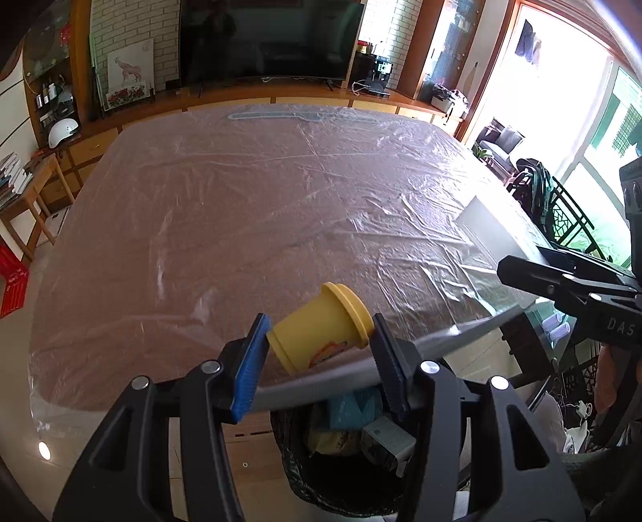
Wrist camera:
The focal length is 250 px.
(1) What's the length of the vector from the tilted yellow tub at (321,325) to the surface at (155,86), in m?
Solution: 2.13
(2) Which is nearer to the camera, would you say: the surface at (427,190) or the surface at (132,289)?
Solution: surface at (132,289)
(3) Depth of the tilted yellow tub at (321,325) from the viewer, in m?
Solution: 0.10
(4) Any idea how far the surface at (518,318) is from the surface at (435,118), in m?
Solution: 2.43
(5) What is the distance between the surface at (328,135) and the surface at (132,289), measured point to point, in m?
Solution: 0.31
